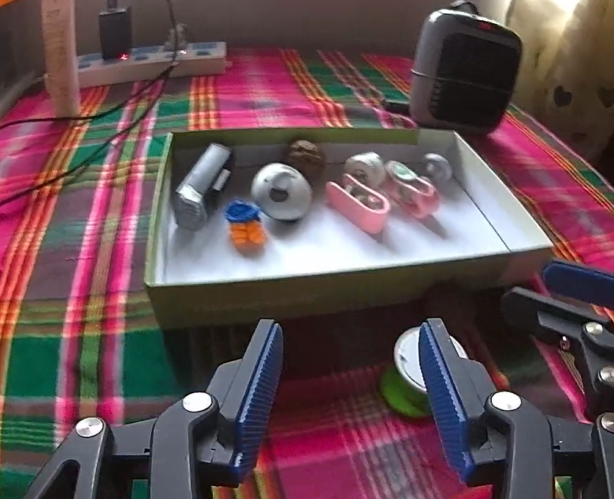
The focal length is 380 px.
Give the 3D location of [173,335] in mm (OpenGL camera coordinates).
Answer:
(-70, -44, -184)

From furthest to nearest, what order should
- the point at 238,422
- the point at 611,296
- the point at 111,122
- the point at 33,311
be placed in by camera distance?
the point at 111,122
the point at 33,311
the point at 611,296
the point at 238,422

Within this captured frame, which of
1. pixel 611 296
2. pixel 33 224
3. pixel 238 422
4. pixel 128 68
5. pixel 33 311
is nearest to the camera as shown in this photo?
pixel 238 422

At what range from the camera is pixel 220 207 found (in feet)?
0.824

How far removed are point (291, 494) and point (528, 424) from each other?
0.364ft

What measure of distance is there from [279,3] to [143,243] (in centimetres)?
50.2

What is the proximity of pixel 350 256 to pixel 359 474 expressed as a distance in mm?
131

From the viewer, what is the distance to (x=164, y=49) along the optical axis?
431mm

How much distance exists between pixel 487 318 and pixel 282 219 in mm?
144

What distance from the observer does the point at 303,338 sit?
19.1cm

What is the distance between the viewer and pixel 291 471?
14.3cm

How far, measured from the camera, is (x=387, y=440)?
0.155 metres

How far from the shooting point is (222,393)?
85mm

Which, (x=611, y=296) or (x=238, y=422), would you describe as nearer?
(x=238, y=422)

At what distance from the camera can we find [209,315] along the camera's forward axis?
180 mm

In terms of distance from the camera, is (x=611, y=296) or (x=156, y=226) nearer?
(x=611, y=296)

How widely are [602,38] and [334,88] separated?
2.136 ft

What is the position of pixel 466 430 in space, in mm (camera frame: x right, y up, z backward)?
(33, -40, -69)

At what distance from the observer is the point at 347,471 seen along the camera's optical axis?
0.472 ft

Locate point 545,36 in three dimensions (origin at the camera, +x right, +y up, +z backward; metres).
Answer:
(0.506, 0.461, -0.597)

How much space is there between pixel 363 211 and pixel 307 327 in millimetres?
89

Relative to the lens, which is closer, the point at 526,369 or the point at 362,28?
the point at 526,369

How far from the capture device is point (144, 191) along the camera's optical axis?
10.22 inches
